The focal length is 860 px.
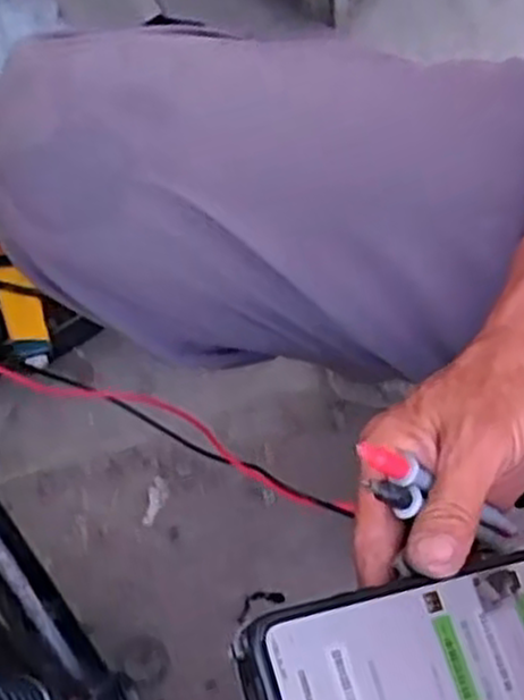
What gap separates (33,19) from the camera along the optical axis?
3.101ft

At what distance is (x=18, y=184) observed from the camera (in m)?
0.394

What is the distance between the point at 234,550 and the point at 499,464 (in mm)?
550

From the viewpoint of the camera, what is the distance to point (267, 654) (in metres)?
0.279

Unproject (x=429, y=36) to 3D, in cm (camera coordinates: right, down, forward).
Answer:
(17.6, -31.8, 91.4)

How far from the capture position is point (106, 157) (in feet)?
1.238

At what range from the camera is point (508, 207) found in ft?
1.410

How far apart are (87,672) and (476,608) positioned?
37.6 centimetres

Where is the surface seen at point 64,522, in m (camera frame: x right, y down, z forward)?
(-0.193, 0.174, 0.866)

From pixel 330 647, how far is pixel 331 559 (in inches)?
21.98

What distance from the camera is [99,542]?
86.3 centimetres

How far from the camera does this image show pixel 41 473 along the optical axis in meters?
0.875

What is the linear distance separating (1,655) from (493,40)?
2.484 feet

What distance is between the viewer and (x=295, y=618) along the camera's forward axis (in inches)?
11.33

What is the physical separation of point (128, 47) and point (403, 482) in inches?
8.99

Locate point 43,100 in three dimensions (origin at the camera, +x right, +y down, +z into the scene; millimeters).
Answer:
(-91, -105, 401)

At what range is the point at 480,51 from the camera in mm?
919

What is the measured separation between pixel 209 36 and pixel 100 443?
51.8 centimetres
